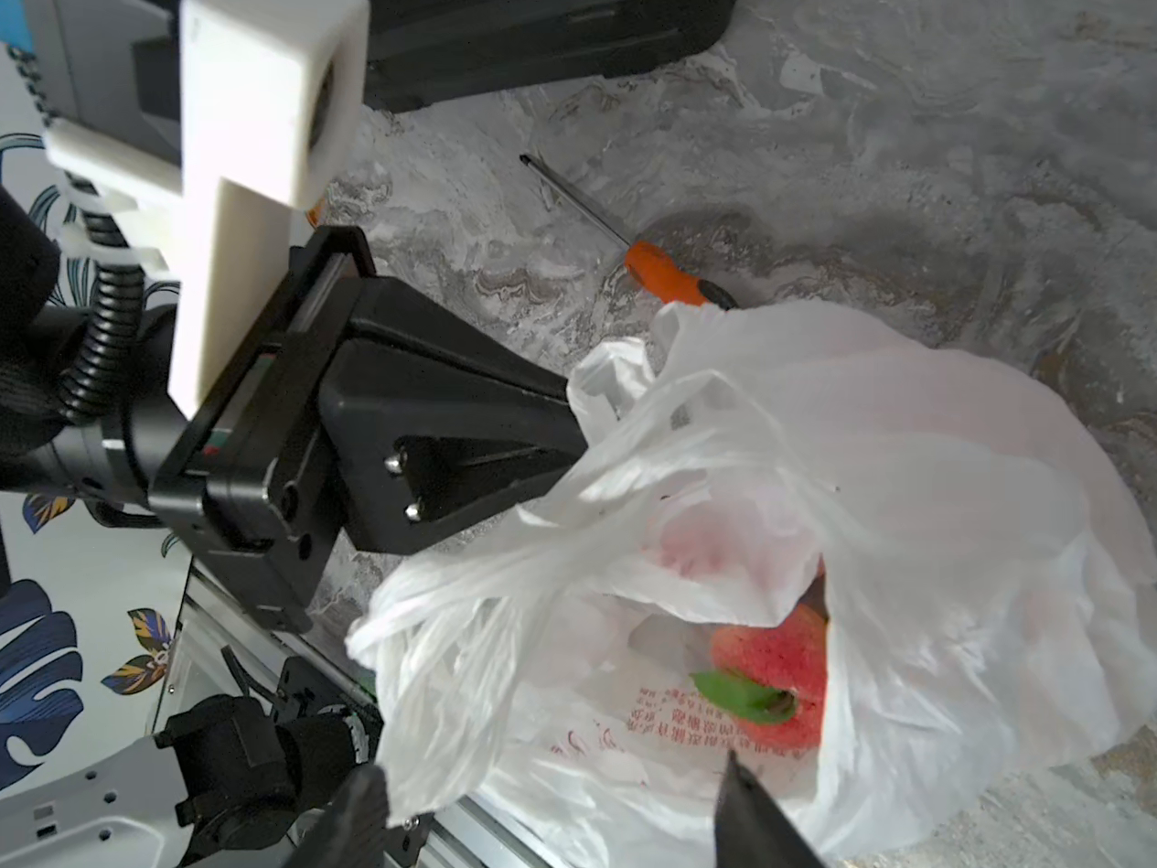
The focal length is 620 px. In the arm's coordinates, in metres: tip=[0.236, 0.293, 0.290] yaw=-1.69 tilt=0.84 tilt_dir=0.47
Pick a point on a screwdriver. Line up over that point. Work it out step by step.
Screwdriver: pixel (650, 264)
Spot straight below the gripper: (835, 654)
Offset right in the image: about -0.088 m
Offset up in the image: about 0.222 m
Image right, in the arm's axes = (cos(yaw), sin(yaw)) = (cos(-1.69), sin(-1.69)) = (-0.119, -0.993)
Image up, in the arm's axes = (-sin(yaw), cos(yaw)) = (0.993, -0.119)
Move = offset right * image right + offset up * image up = -0.088 * (-0.119, -0.993) + 0.222 * (0.993, -0.119) = (0.231, 0.061) m
Target = tip + move = (0.236, 0.293) + (0.231, 0.061) = (0.467, 0.354) m
Length of the move = sqrt(0.231^2 + 0.061^2) = 0.239 m
Lined up before the move (within 0.02 m)? 0.239 >= 0.02, so no
